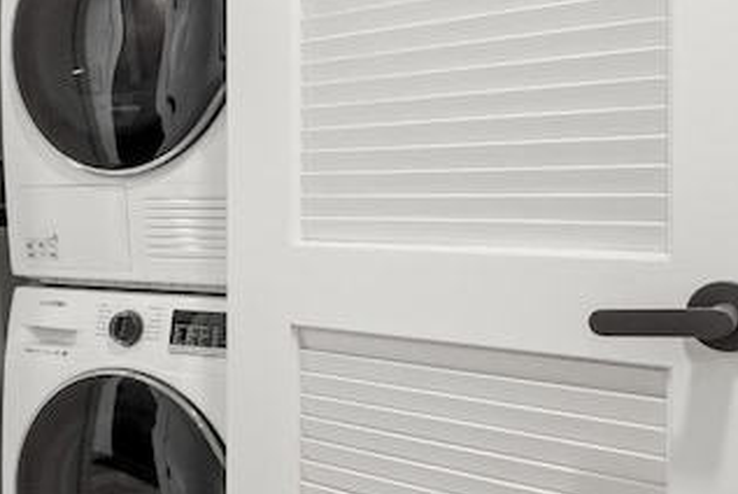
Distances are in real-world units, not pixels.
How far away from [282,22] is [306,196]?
9.3 inches

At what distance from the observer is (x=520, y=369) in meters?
0.87

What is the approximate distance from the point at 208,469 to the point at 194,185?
1.58 feet

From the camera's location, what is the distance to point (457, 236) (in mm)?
890

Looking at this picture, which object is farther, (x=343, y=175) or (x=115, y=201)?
(x=115, y=201)

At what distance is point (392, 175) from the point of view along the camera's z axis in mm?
916

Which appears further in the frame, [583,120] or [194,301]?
[194,301]

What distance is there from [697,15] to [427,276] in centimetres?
38

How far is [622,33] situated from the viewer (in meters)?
0.81

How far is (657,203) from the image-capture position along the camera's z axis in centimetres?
81

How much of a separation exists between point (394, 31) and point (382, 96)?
80mm

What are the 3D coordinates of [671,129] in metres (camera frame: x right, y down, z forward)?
(0.30, -0.12, 0.79)

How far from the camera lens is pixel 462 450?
0.90 m

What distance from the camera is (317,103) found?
3.12 feet

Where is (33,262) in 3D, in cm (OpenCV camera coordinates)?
(-66, 3, 135)

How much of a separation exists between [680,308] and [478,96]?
306mm

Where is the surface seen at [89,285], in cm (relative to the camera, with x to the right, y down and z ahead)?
(-54, 7, 135)

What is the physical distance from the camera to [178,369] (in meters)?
1.22

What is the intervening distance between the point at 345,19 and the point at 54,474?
0.98 meters

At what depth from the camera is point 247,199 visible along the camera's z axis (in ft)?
3.24

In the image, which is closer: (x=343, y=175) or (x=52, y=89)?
(x=343, y=175)
